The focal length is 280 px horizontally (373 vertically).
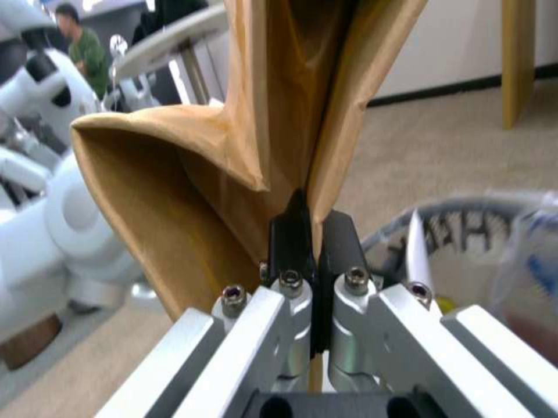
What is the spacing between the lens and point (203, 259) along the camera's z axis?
0.398 ft

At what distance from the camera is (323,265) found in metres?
0.099

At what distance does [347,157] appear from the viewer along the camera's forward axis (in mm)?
92

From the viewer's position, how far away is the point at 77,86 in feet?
4.243

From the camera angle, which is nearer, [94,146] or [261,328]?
[261,328]

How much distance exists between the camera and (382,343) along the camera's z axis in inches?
3.05

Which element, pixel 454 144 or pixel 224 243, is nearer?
pixel 224 243

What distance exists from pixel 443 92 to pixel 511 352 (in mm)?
1959

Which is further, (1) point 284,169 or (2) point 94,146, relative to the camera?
(1) point 284,169

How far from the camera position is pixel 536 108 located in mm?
1199

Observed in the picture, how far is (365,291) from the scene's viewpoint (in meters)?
0.088

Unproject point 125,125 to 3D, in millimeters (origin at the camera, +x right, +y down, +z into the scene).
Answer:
(-51, -21, 94)

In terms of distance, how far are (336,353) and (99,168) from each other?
3.60 inches

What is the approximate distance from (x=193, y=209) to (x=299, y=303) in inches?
2.76

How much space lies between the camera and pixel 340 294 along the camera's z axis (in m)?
0.088

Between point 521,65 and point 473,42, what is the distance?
0.367 metres

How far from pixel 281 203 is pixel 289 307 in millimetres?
63

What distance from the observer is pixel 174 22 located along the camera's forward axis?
3.845 ft

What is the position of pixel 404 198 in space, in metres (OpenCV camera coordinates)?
(0.482, -0.033, 1.094)

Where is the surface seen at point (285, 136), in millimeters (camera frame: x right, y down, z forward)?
(2, -24, 126)

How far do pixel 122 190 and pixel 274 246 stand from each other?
0.182 ft

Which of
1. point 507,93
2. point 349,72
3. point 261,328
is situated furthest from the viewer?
point 507,93

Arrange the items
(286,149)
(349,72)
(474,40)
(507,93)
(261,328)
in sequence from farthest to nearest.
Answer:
(474,40) > (507,93) > (286,149) > (349,72) > (261,328)
